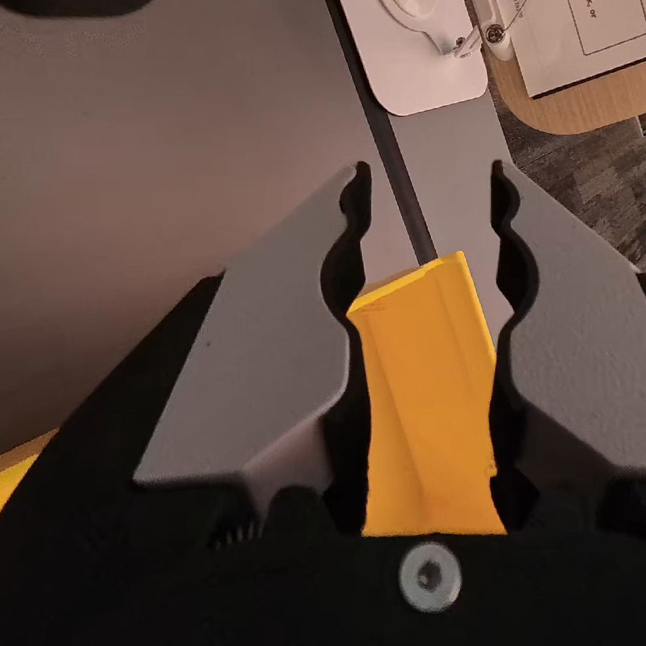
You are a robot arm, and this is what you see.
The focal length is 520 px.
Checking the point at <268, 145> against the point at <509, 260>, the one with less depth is the point at <509, 260>.
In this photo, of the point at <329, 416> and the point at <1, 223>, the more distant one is the point at <1, 223>.
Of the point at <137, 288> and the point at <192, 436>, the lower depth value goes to the point at <192, 436>.
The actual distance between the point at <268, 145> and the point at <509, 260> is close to 29 cm.
